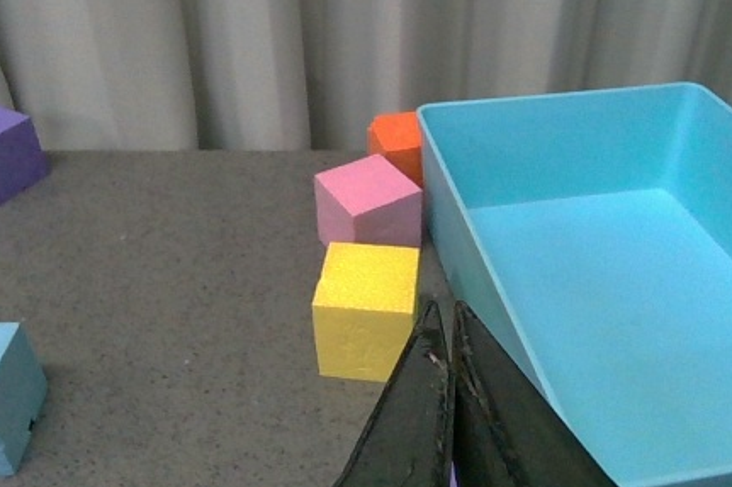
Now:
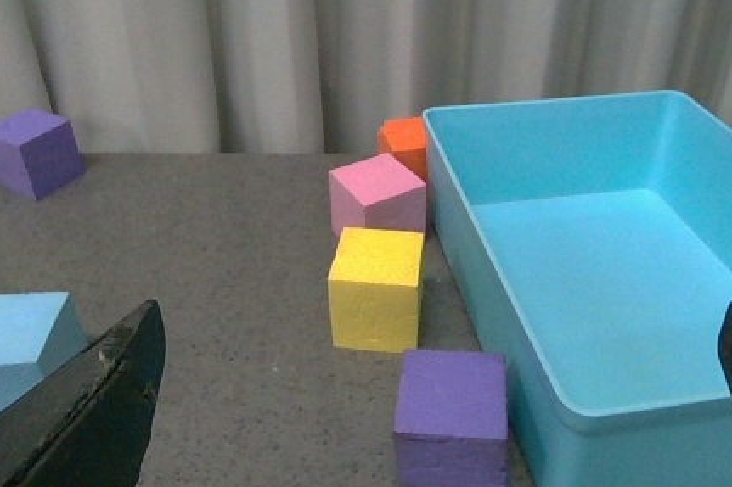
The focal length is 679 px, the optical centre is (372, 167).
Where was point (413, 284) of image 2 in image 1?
[408, 310]
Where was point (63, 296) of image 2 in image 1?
[13, 327]
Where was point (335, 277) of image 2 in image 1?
[321, 302]
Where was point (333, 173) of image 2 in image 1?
[319, 178]
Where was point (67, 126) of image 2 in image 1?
[27, 124]
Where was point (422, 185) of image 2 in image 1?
[416, 191]
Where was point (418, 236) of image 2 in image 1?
[413, 252]
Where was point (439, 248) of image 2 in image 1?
[435, 258]
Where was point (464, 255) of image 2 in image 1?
[464, 272]
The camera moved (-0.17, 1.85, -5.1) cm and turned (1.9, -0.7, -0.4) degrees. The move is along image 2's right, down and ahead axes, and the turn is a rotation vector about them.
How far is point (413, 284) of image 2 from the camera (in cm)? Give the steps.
Same point in image 1: (408, 310)
Lens distortion: small
Corrected for the turn = (408, 310) rotated by (-1.9, 0.7, 0.4) degrees = (416, 334)
Disparity in y = 334 − 284 = 50 px
Pixels from centre = 334 − 167 = 167 px
Depth = (focal length × move down − pixels from centre × move ahead) / disparity = (679 × 1.85 − 167 × (-5.1)) / 50 = (1256.15 − (-851.7)) / 50 = 2107.85 / 50 = 42.2 cm
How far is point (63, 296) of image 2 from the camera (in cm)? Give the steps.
Same point in image 1: (13, 327)
Lens distortion: small
Corrected for the turn = (13, 327) rotated by (-1.9, 0.7, 0.4) degrees = (19, 347)
Disparity in y = 347 − 296 = 51 px
Pixels from centre = 347 − 167 = 180 px
Depth = (focal length × move down − pixels from centre × move ahead) / disparity = (679 × 1.85 − 180 × (-5.1)) / 51 = (1256.15 − (-918)) / 51 = 2174.15 / 51 = 42.6 cm
